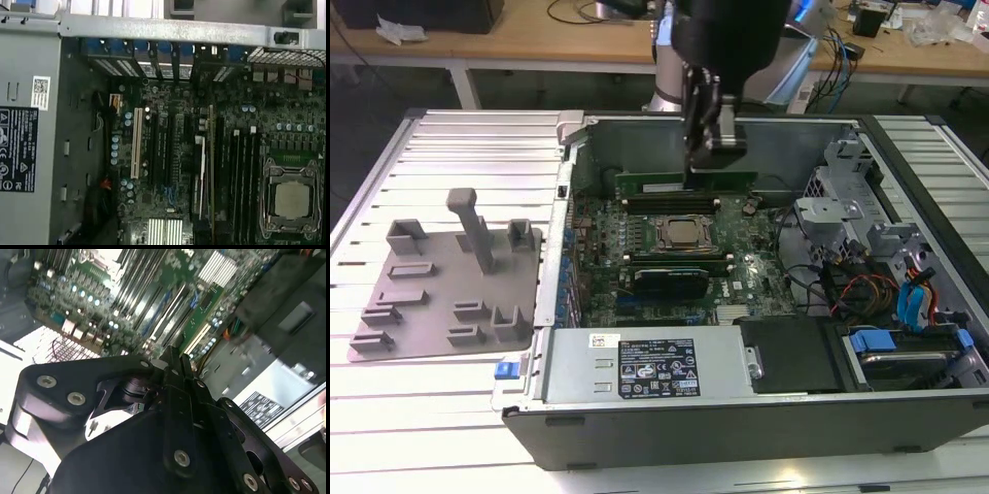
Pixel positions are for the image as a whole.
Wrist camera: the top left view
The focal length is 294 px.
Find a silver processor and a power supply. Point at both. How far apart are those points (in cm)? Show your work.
Silver processor: at (291, 200), depth ≈ 36.6 cm
Power supply: at (10, 147), depth ≈ 21.8 cm
Offset in the image plane ≈ 27.4 cm
Depth offset = 36.6 - 21.8 = 14.8 cm
Straight-line distance = √(offset in the image plane² + depth offset²) = √(27.4² + 14.8²) = 31.1 cm
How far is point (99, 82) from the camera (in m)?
0.324
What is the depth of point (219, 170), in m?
0.367
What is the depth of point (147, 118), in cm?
35.8
